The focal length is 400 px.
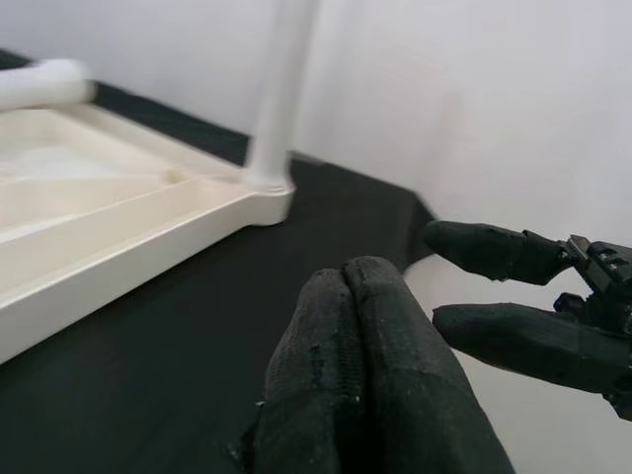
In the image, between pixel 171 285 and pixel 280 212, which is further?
pixel 280 212

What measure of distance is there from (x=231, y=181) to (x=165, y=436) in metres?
0.262

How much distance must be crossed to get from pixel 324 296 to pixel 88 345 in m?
0.218

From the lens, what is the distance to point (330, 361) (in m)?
0.062

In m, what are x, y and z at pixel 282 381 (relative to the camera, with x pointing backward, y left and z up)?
(-0.062, 0.006, -0.022)

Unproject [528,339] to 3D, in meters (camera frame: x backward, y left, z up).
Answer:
(-0.150, -0.078, -0.038)

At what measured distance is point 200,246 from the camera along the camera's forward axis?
0.349 m

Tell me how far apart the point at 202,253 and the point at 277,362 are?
0.305m

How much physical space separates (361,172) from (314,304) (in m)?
0.591

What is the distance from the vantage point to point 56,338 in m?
0.237

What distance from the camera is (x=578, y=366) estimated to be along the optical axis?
0.152m

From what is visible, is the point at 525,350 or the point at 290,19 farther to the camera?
the point at 290,19

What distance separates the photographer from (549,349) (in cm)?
15.0

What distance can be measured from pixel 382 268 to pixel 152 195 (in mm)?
299

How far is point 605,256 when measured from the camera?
0.638 ft

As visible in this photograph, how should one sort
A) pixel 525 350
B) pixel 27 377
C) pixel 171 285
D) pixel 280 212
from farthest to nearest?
pixel 280 212 → pixel 171 285 → pixel 27 377 → pixel 525 350

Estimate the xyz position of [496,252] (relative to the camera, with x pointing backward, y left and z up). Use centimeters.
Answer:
(-21.7, -9.5, -0.9)

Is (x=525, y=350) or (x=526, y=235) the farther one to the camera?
(x=526, y=235)

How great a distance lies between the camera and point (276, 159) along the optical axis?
0.429 metres

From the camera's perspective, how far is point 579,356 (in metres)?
0.150

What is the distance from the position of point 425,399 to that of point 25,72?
51.3 centimetres

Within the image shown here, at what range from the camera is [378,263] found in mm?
91

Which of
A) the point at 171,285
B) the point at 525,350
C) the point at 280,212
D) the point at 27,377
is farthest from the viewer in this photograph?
the point at 280,212
